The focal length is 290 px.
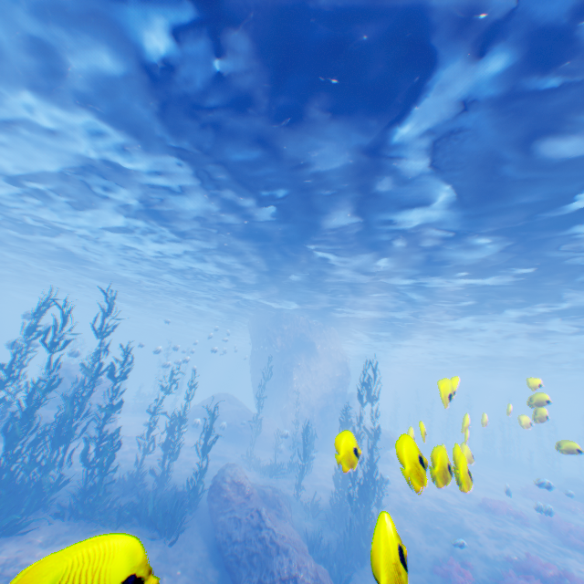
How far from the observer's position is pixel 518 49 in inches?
232

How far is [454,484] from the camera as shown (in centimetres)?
2381

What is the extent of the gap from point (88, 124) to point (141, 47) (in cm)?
412

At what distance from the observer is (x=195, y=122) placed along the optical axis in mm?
8930

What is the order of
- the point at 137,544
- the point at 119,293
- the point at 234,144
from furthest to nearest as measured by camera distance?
1. the point at 119,293
2. the point at 234,144
3. the point at 137,544

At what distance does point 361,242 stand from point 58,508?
1625 centimetres

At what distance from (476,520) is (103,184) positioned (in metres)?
26.2

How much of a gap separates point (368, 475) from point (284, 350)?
689 inches

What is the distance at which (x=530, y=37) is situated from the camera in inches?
224

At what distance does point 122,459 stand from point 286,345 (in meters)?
16.7

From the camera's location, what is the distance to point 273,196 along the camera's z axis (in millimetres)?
11883

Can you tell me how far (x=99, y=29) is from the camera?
268 inches

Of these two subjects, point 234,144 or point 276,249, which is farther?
point 276,249

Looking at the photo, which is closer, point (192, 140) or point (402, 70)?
point (402, 70)

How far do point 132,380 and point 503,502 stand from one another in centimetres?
8075

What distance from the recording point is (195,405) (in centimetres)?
2830

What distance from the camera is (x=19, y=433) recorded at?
31.1 ft

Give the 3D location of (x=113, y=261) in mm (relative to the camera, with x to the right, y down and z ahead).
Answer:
(-14338, -2457, 23469)

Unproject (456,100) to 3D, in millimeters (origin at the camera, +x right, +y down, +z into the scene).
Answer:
(3981, -4621, 7059)

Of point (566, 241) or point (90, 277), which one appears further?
point (90, 277)

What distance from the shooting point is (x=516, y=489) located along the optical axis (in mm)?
25828

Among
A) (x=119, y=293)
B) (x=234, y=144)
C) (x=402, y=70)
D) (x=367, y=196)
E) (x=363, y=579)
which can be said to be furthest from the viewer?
(x=119, y=293)

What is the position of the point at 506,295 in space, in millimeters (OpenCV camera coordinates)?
(12925, 192, 17562)
